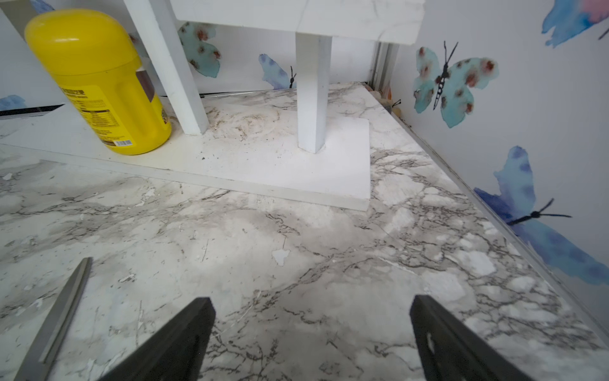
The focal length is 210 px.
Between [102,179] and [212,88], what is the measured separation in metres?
0.25

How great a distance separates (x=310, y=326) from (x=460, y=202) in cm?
20.1

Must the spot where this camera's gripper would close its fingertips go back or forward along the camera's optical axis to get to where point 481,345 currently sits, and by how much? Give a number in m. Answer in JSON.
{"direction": "back", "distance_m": 0.030}

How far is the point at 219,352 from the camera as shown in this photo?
144mm

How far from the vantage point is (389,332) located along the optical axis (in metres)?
0.15

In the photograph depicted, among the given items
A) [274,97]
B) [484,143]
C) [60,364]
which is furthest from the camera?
[274,97]

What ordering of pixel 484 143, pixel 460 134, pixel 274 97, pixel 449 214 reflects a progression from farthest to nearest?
pixel 274 97, pixel 460 134, pixel 484 143, pixel 449 214

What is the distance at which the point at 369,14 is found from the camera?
0.11 meters

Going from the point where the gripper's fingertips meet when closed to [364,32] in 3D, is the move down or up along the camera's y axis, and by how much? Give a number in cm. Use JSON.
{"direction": "up", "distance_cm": 12.7}

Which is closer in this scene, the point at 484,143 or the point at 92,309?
the point at 92,309

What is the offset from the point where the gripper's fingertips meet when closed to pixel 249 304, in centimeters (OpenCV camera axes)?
(-4.4, 3.2, 6.9)

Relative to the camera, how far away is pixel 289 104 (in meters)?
0.37

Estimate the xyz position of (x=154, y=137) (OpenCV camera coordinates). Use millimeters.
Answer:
(-177, -56, 249)

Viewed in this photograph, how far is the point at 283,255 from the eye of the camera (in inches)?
7.52

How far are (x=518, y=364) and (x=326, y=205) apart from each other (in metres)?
0.17

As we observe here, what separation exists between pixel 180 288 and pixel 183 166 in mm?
126

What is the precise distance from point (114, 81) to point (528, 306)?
39.9 cm

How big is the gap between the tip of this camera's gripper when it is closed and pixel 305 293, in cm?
7.9

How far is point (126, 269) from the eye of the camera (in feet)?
0.59

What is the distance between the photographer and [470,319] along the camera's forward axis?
15.9 cm

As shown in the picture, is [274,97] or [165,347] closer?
[165,347]

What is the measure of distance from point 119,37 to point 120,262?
18.9 cm

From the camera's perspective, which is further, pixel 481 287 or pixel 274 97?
pixel 274 97

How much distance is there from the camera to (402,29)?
0.11 meters

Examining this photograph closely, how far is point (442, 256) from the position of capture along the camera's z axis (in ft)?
0.63

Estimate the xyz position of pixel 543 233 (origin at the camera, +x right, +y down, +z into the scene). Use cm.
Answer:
(26.4, 4.6, 23.6)

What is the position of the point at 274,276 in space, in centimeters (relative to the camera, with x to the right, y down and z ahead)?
(-2.6, 6.8, 17.8)
